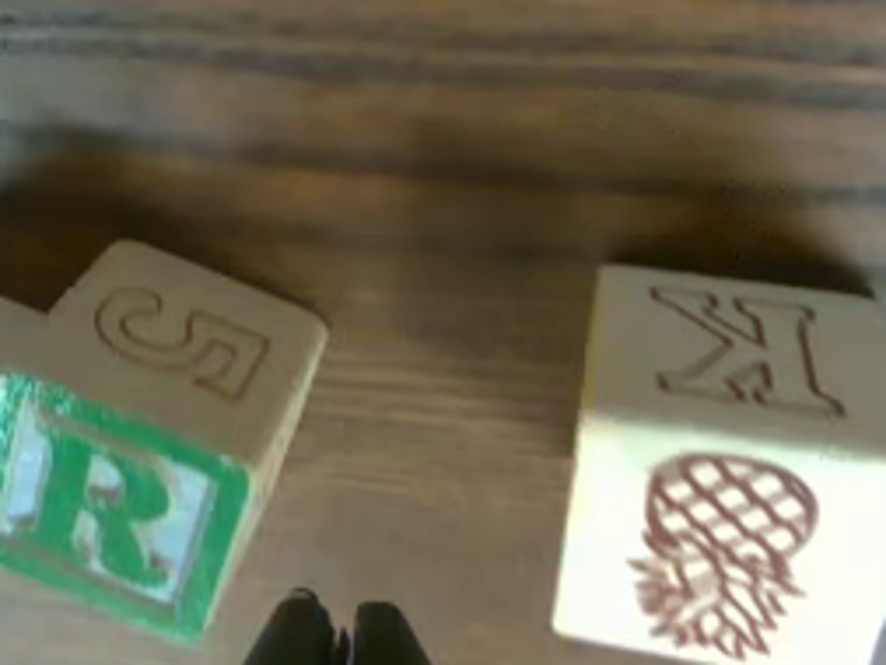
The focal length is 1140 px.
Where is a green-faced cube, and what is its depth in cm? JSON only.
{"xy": [138, 439], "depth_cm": 11.8}
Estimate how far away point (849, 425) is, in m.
0.101
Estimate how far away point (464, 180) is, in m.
0.129
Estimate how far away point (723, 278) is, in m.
0.126
